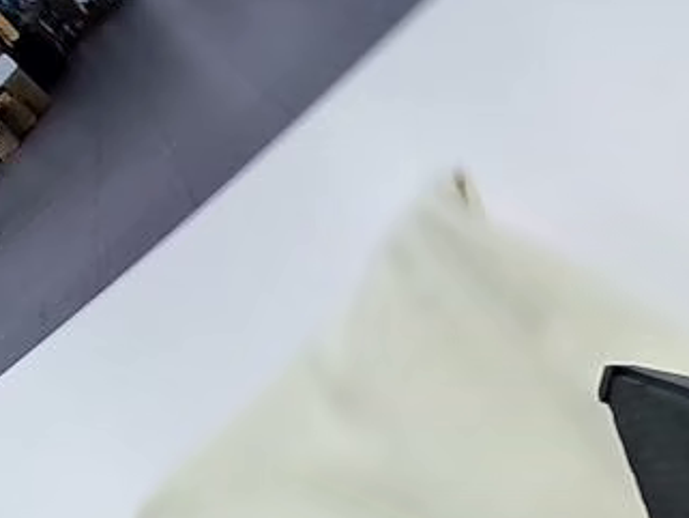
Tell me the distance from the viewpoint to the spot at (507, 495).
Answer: Close to 8.4 inches.
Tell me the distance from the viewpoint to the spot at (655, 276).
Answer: Close to 9.5 inches.
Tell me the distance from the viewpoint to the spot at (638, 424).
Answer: Close to 3.7 inches.
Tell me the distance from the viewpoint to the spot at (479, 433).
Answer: Close to 9.3 inches.
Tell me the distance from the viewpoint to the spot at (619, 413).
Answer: Close to 3.9 inches.
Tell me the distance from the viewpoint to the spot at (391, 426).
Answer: Close to 10.0 inches.
